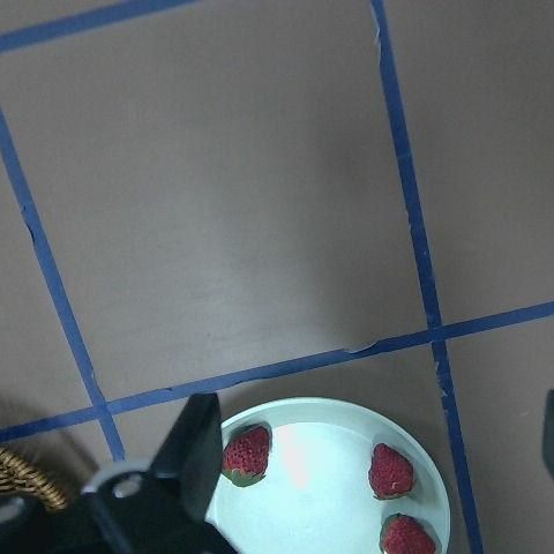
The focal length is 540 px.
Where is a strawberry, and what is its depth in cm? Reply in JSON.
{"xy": [391, 472], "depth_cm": 35.7}
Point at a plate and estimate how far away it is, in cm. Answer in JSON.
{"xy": [314, 504], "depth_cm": 38.9}
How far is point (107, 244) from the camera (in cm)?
34.8
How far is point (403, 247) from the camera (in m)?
0.352
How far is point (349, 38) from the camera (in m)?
0.323
